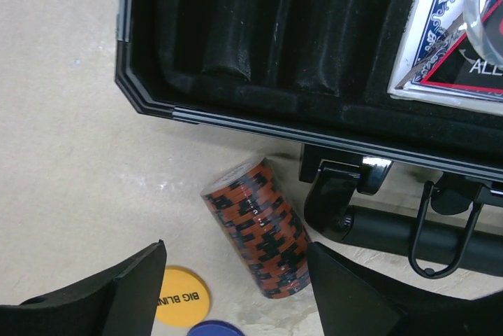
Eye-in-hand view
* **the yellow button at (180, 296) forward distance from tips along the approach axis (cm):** 1.3
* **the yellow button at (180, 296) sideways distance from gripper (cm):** left 3.9
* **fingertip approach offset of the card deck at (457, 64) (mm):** 33
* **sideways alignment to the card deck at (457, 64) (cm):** right 9.0
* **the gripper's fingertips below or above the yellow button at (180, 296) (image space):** above
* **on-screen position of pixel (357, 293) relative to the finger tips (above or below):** below
